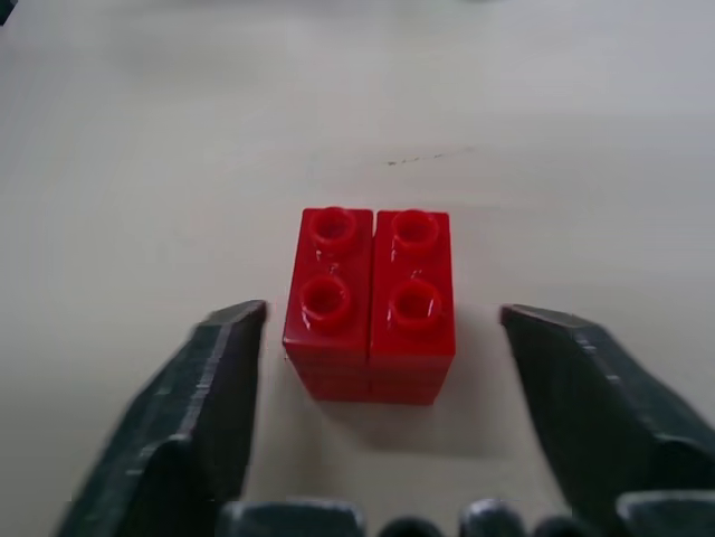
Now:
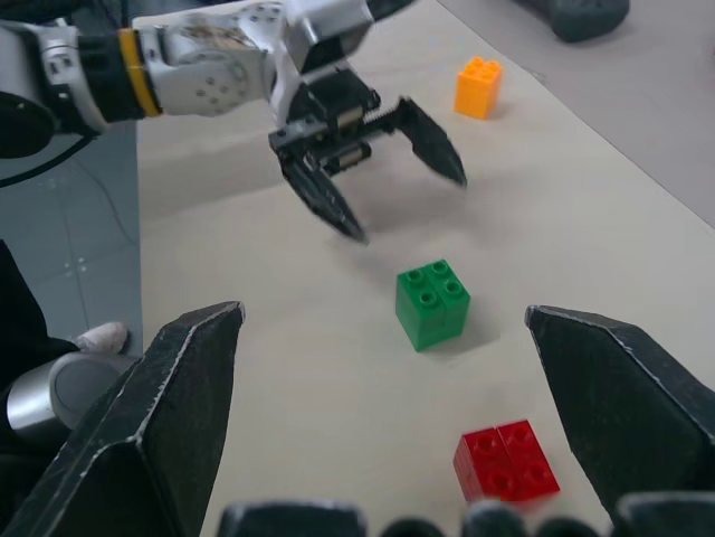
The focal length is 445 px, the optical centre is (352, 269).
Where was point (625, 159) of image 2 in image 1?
out of view
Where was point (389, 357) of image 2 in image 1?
[289, 139]
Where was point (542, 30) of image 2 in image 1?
out of view
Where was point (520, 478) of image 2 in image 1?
[377, 326]
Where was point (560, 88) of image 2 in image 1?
out of view
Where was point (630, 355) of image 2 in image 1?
on the gripper
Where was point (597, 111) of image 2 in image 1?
out of view
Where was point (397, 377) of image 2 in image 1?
[286, 167]
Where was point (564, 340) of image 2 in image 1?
on the gripper
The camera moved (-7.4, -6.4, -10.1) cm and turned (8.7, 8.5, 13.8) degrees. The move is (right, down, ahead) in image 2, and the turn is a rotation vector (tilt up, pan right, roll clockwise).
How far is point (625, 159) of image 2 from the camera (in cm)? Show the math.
Same point in image 1: out of view, so can't triangulate
Estimated depth: about 35.8 cm
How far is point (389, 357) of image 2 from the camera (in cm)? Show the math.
Same point in image 1: (289, 139)
Lens distortion: small
Corrected for the turn = (289, 139) rotated by (-8.7, -8.5, -13.8) degrees = (201, 232)
Shift in x = 201 - 389 = -188 px
Pixels from centre = 201 - 352 = -151 px
Depth = (focal length * move right - pixels from centre * move ahead) / shift = (445 * (-7.4) - (-151) * (-10.1)) / (-188) = (-3293 - 1525.1) / (-188) = -4818.1 / (-188) = 25.6 cm
